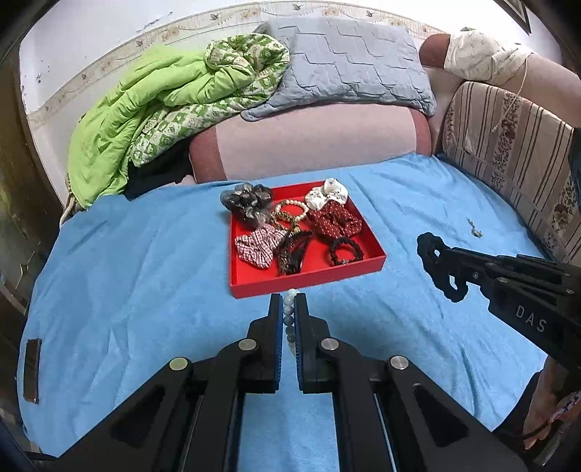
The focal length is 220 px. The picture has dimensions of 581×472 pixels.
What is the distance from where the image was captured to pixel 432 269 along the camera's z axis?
0.12 meters

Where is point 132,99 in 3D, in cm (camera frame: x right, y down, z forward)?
(-44.5, -40.7, 41.8)

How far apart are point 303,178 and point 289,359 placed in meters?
0.46

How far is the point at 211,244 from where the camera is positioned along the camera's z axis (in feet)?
1.34

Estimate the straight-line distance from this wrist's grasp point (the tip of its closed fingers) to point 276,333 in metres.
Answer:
0.05

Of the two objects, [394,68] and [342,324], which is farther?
[394,68]

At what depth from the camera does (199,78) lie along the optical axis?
466 millimetres

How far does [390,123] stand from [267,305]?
25.13 inches

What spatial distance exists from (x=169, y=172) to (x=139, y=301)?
17.58 inches

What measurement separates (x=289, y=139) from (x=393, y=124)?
1.123 feet

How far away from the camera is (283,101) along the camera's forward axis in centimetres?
50.6

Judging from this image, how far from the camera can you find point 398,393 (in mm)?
48

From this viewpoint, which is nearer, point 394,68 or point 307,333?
point 307,333

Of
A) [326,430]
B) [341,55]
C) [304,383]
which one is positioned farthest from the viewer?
[341,55]

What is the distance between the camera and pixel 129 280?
1.126 feet

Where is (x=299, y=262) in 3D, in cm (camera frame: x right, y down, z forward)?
(1.6, 3.0, 33.1)

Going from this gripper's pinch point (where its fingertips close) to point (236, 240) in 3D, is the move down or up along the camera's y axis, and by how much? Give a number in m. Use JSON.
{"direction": "up", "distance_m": 0.038}

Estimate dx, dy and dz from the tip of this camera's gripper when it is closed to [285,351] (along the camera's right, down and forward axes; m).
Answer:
(-0.003, 0.101, 0.124)

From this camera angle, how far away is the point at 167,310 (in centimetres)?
30.2

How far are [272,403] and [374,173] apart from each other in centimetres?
58.2

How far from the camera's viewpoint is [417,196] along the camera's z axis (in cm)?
46.8

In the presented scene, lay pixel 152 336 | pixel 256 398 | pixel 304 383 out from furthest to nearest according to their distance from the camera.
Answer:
pixel 152 336 → pixel 256 398 → pixel 304 383

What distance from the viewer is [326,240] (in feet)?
1.29

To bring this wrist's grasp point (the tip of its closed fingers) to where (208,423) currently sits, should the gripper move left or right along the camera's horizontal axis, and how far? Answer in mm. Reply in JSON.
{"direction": "left", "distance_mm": 19}

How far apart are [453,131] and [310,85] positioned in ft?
1.64

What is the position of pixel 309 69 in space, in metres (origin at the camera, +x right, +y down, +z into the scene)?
(0.056, -0.478, 0.480)
